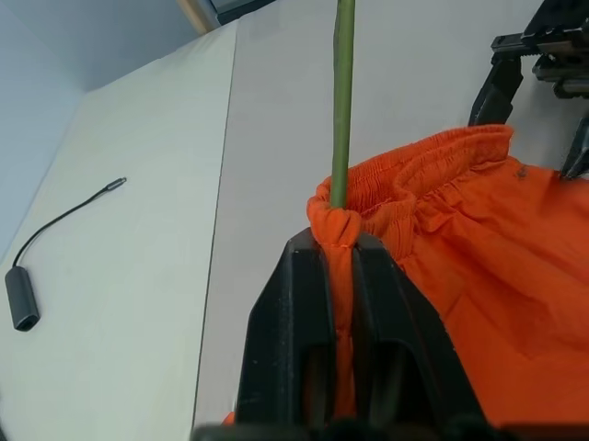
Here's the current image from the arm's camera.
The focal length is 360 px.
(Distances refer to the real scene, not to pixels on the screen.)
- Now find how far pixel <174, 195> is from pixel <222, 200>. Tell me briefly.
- That's roughly 3 in.
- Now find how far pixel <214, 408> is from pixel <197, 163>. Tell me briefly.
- That's roughly 11 in.
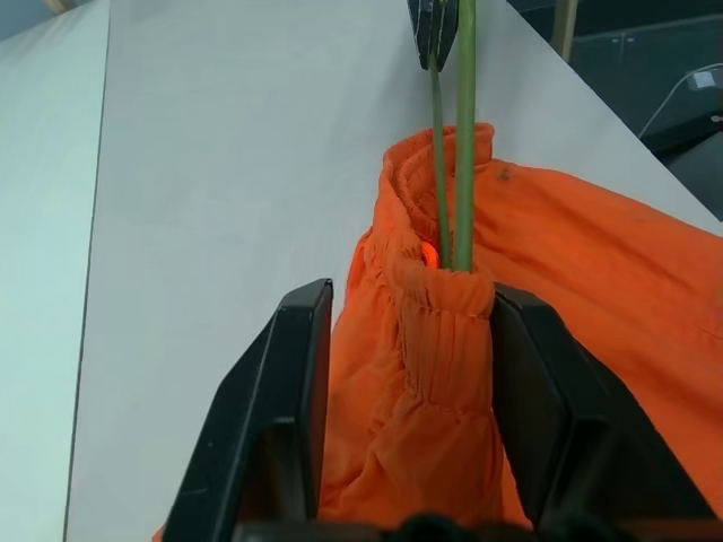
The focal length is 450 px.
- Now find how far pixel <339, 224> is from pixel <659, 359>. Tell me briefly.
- That's roughly 7 in.
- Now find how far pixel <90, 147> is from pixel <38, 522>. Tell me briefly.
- That's roughly 12 in.
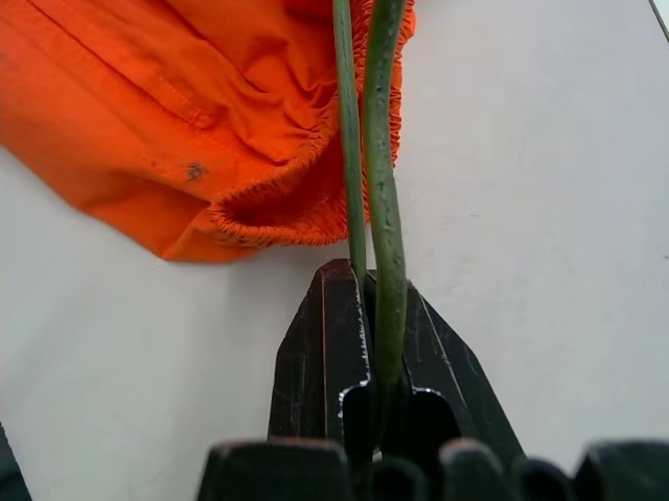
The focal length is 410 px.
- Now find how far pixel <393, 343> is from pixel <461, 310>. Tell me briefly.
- That's roughly 5 in.
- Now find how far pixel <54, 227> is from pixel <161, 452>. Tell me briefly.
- That's roughly 4 in.
